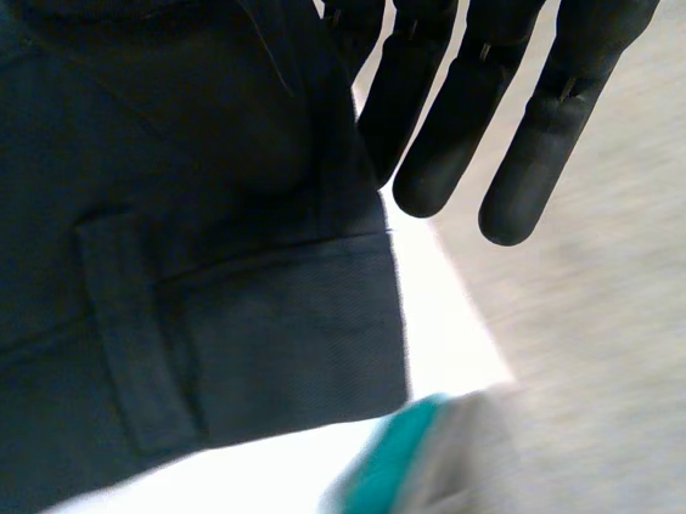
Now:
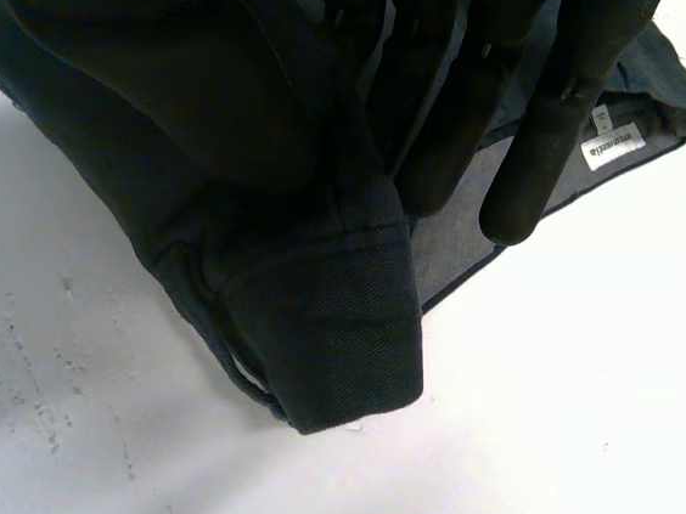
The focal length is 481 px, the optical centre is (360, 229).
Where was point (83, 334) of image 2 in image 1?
out of view
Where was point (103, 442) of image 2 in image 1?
out of view
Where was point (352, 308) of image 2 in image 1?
moved
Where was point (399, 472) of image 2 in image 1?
out of view
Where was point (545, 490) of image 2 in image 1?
out of view
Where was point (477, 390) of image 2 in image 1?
out of view
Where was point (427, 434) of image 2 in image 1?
out of view
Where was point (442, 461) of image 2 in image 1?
out of view
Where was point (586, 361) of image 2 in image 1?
out of view
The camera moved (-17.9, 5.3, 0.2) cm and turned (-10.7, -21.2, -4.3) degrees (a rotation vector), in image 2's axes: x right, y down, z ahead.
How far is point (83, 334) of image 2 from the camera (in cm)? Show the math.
Same point in image 1: out of view, so can't triangulate
Depth ~ 13.8 cm
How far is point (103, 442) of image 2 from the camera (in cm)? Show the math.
Same point in image 1: out of view, so can't triangulate
Depth ~ 13.5 cm
